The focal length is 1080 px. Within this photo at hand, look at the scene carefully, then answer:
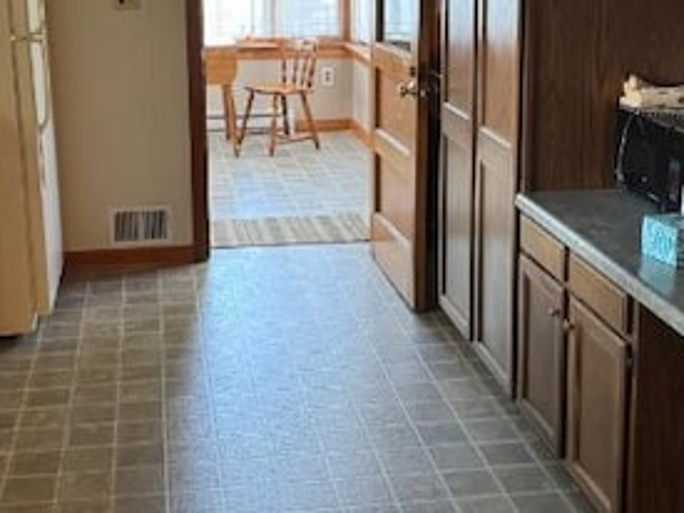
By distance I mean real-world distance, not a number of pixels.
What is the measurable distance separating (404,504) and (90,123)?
2.55 metres

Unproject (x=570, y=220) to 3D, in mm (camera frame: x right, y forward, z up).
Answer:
(613, 2934, 101)

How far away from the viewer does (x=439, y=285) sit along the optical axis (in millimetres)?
4449

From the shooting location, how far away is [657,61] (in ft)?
10.6

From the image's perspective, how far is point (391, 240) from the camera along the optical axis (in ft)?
15.8

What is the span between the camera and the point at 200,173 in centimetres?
505

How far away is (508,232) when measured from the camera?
3.46 metres

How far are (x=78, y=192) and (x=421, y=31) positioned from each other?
1.85 meters

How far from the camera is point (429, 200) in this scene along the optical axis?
4381 mm

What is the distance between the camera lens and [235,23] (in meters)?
8.12

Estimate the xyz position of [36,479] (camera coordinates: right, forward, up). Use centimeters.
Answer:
(-90, 324, -65)

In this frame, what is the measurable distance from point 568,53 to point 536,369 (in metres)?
0.95

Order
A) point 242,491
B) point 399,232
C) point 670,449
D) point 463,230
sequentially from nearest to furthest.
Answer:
point 670,449, point 242,491, point 463,230, point 399,232

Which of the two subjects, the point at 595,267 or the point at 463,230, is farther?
the point at 463,230

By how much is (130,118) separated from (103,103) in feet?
0.47

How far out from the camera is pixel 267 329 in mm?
4356

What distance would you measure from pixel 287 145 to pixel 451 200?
3843mm

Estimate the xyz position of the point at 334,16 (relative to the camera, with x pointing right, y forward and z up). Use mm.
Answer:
(-56, 8257, 1869)

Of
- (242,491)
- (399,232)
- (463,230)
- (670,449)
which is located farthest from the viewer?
(399,232)

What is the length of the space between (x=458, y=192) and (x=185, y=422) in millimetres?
1284

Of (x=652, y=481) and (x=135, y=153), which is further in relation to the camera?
(x=135, y=153)

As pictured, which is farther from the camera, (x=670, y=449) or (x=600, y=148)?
(x=600, y=148)

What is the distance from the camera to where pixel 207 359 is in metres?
4.08
